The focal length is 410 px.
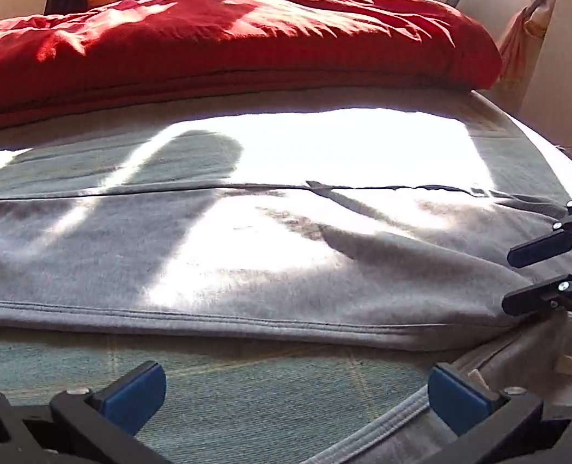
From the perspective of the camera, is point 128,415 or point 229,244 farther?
point 229,244

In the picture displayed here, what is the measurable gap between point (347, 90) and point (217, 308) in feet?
1.967

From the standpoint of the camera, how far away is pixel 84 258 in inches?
12.73

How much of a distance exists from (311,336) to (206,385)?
8.1 cm

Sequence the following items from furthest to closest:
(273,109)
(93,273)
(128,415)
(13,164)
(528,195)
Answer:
(273,109)
(528,195)
(13,164)
(93,273)
(128,415)

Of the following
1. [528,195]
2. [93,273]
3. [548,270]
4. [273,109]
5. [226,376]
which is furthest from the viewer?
[273,109]

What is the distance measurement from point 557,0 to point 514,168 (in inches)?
63.22

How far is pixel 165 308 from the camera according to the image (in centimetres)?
28.7

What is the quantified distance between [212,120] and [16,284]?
374mm

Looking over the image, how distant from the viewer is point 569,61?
1.445 meters

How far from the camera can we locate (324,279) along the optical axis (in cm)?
32.8

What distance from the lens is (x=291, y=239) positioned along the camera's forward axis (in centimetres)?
36.7

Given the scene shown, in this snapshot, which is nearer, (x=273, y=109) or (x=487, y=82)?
(x=273, y=109)

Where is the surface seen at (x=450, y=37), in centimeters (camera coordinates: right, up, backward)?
(37.9, 46.7, -82.4)

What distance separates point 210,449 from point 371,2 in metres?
1.134

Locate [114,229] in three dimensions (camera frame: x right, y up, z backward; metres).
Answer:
(-0.161, 0.005, -0.359)

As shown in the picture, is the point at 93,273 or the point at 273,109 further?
the point at 273,109

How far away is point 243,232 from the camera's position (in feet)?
1.213

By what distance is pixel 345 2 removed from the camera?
89.5cm

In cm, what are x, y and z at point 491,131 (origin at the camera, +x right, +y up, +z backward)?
(41.7, 21.5, -74.0)

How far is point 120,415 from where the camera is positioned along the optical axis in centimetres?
9.7

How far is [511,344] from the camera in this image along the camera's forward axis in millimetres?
272

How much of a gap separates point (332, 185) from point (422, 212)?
4.08 inches
